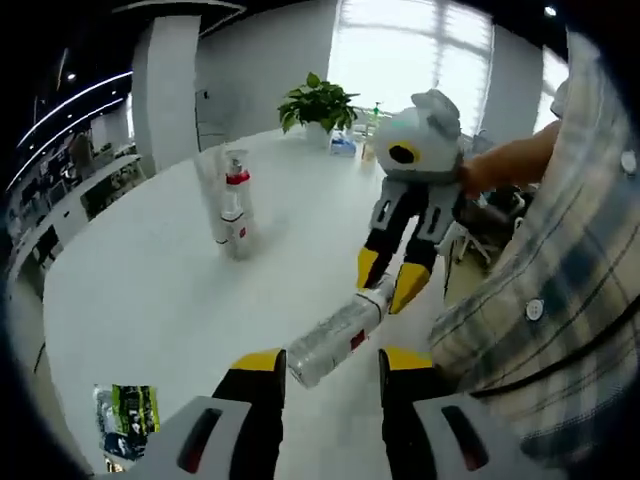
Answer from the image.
Input: Give the 3D distance separating pixel (232, 110) and pixel (183, 109). (Unit: inches)
Output: about 30.7 inches
Input: Give the 3D distance separating pixel (411, 366) and pixel (374, 119). (Unit: inches)
Output: about 51.7 inches
Input: Give the 3D distance separating pixel (238, 130) and pixel (261, 194). (Unit: inches)
Output: about 108.7 inches
Input: How far is pixel (232, 110) from me, looking through this camera? (Unit: inches)
Output: about 89.1 inches
Input: Which one is closer up, pixel (411, 366) or pixel (238, 130)?
Output: pixel (411, 366)
Input: I need to know which of pixel (261, 194) and pixel (183, 109) is farther from the camera.
Output: pixel (183, 109)
Input: Given pixel (374, 119) and pixel (343, 196), return the one farther from the camera.
Output: pixel (374, 119)
